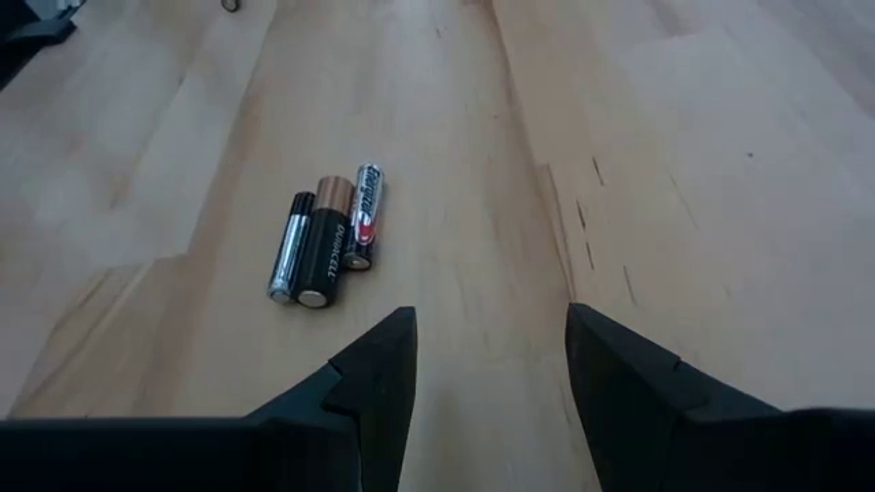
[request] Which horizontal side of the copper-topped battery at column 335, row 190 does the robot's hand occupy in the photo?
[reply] Right
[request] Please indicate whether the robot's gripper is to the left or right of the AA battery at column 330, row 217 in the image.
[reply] Right
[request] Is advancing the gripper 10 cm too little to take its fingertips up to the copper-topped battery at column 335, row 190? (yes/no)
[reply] No
